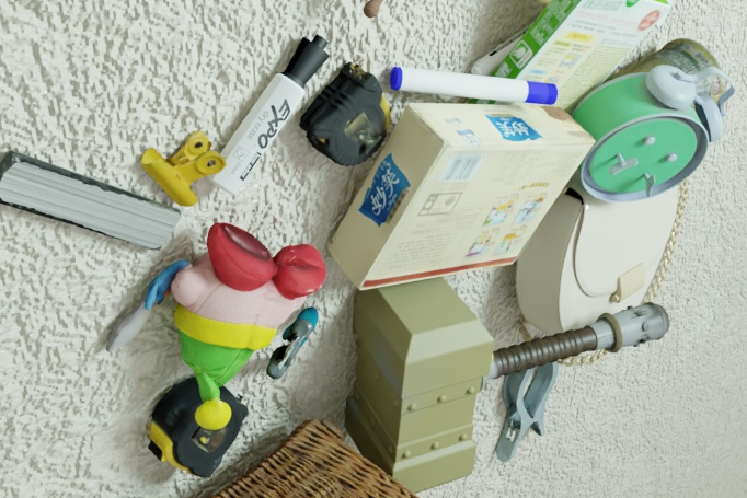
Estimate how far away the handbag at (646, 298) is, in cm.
108.1
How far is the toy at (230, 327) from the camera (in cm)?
71.2
